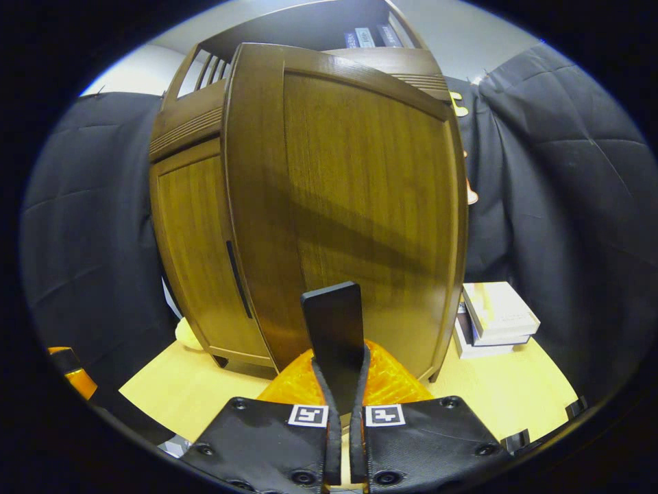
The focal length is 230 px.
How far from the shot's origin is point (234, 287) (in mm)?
343

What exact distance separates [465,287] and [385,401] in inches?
27.41

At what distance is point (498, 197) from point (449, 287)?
2.841ft

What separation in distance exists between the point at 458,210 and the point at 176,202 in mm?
436

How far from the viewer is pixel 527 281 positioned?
25.50 inches

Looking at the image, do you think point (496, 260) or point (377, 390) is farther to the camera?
point (496, 260)

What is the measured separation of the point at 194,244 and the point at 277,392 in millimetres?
335

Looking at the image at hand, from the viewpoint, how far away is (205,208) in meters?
0.303

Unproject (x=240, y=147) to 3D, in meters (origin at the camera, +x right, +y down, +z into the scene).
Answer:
(-0.054, -0.068, 0.114)

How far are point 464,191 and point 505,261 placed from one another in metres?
0.876

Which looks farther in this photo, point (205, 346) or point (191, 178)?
point (205, 346)

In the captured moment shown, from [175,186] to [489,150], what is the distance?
121.6cm

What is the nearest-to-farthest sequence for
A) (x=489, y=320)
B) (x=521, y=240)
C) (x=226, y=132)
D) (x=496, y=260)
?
(x=226, y=132)
(x=489, y=320)
(x=521, y=240)
(x=496, y=260)

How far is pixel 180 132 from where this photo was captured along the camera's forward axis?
0.868 feet

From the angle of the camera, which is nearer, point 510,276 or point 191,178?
point 191,178

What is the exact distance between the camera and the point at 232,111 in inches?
4.05

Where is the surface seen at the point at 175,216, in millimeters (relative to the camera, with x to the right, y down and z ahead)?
(-270, -62, 314)

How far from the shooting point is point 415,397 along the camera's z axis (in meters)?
0.064

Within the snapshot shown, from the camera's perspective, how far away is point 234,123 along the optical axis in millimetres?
106

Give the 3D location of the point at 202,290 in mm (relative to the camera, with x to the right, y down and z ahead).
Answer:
(-238, 90, 357)

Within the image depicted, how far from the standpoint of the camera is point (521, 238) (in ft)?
2.226

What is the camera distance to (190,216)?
311 mm

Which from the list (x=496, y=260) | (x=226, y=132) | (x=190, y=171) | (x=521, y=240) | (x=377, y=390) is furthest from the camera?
(x=496, y=260)
